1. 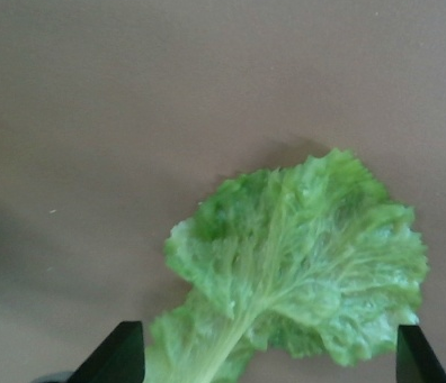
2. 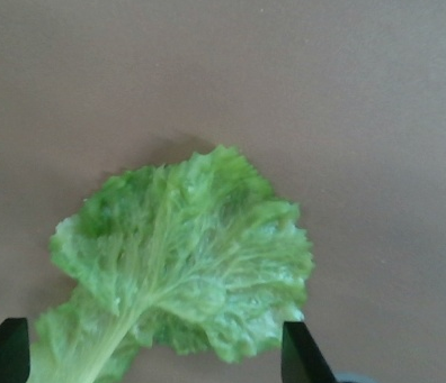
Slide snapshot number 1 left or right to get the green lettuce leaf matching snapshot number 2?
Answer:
left
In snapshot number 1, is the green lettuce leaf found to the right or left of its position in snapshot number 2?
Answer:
right
